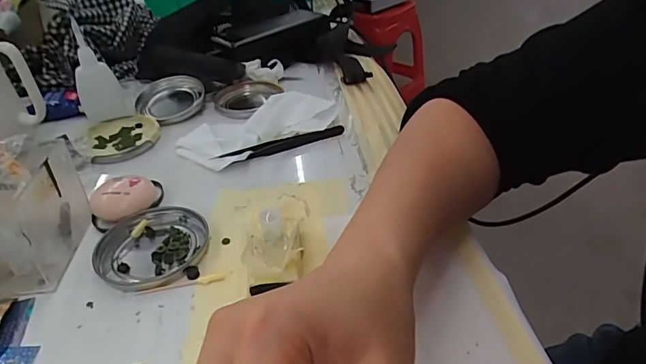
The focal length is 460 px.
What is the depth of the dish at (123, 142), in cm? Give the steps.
Edges: (88, 145), (160, 130)
Real span ≈ 7.6 cm
Span in the image = √((160 - 88)² + (145 - 130)²) = 74 px
Depth = focal length · real span / span in the image = 460 · 7.6 / 74 = 47.2 cm
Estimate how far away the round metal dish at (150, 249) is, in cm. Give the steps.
Edges: (92, 265), (208, 231)
Real span ≈ 8.8 cm
Span in the image = √((208 - 92)² + (265 - 231)²) = 121 px
Depth = focal length · real span / span in the image = 460 · 8.8 / 121 = 33.5 cm
